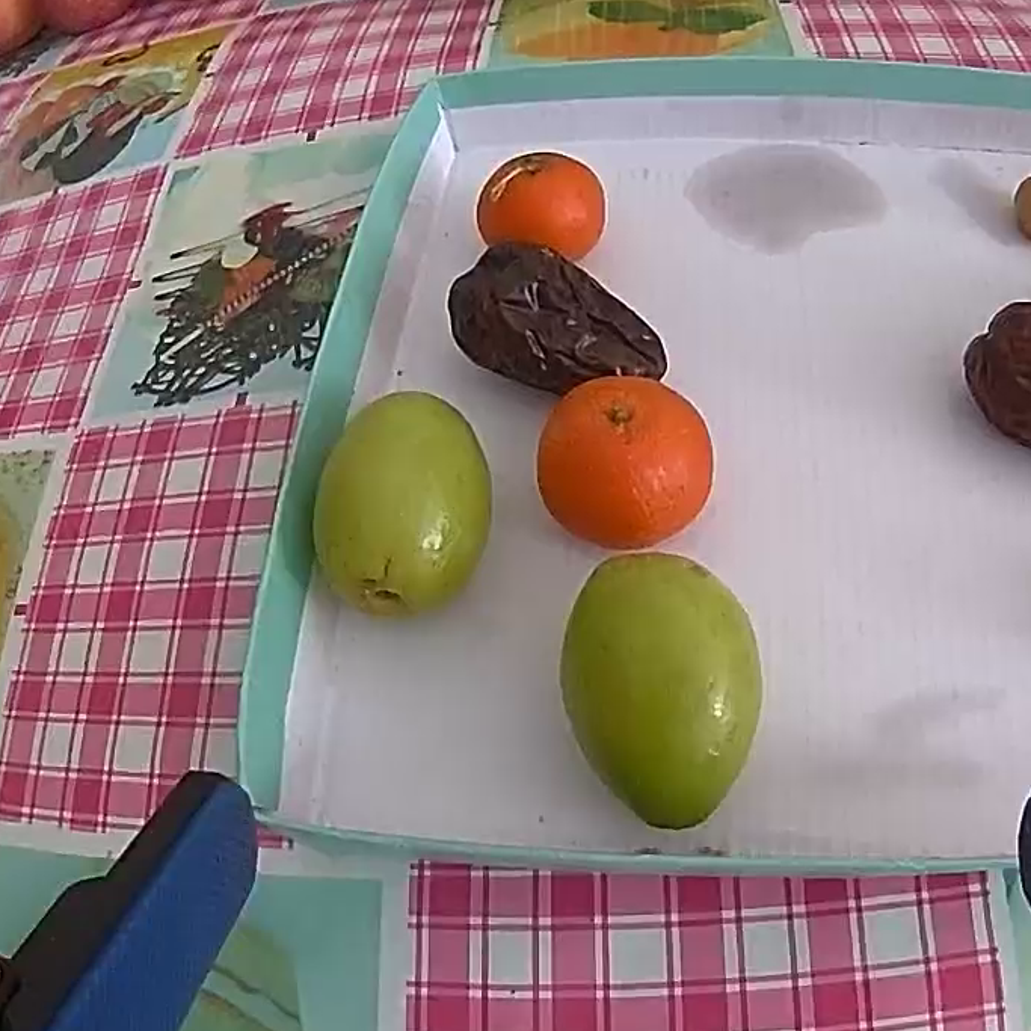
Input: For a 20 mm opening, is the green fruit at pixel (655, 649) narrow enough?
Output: no
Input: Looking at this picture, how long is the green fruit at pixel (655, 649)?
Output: Roughly 51 mm at its longest.
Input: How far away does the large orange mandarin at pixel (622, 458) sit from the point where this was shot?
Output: Close to 186 mm.
